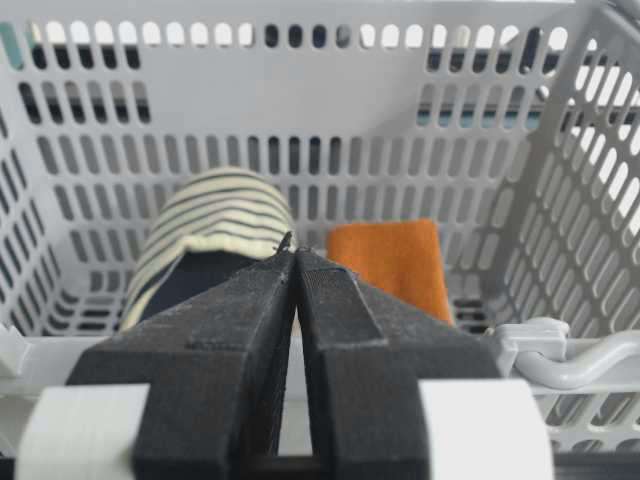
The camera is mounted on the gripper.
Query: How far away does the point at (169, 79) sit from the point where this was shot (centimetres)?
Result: 36.1 centimetres.
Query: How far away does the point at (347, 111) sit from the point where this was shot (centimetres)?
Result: 38.1 centimetres.
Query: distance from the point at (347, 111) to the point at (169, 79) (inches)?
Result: 4.1 inches.
